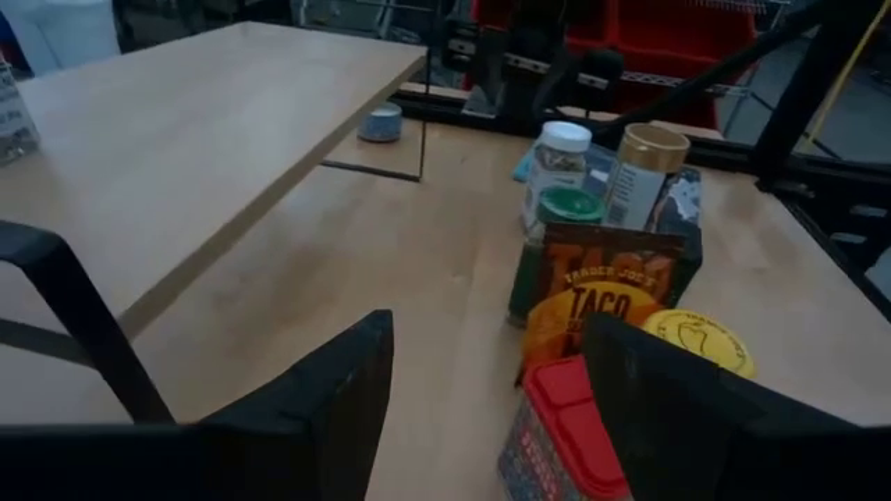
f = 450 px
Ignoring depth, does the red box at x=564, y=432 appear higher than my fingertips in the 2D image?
no
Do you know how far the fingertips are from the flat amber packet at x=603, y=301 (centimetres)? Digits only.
17.4
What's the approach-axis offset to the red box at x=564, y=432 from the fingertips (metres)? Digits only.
0.058
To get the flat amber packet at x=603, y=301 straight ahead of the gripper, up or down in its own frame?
down
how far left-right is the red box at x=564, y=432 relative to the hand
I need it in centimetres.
right by 3.9
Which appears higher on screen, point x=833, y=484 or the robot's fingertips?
the robot's fingertips
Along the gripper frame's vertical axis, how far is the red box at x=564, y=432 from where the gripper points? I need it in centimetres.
down by 8.2
